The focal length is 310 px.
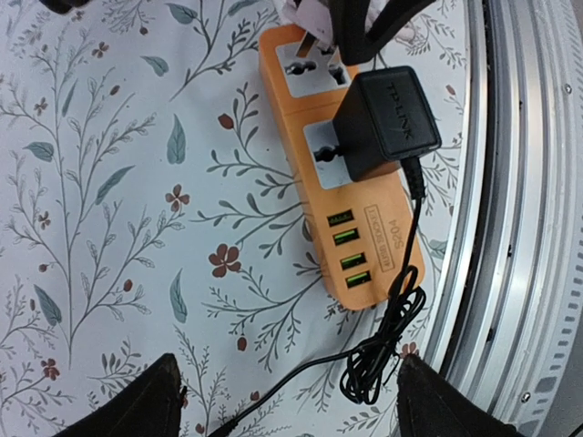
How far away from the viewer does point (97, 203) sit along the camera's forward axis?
172mm

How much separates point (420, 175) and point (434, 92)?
0.118m

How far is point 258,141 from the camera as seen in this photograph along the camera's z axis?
179 millimetres

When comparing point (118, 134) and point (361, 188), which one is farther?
point (118, 134)

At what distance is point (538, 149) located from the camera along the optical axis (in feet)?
0.625

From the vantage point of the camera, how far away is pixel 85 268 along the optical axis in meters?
0.168

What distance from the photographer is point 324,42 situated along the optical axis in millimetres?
119

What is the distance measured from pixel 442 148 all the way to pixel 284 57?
0.380ft

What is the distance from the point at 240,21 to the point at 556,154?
0.887 feet

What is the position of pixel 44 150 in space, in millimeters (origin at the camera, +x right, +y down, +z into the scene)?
(-175, -45, 171)

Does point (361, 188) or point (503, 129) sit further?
point (503, 129)

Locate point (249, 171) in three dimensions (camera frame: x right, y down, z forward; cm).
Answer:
(-2.3, -2.4, 17.8)

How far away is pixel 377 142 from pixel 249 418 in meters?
0.177

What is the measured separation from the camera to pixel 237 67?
18.1 cm

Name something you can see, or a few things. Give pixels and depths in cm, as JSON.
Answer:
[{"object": "black adapter", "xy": [383, 123], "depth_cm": 10.2}]

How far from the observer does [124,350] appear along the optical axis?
0.166 m

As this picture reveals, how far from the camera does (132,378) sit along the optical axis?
6.51 inches

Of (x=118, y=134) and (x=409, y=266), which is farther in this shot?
(x=118, y=134)
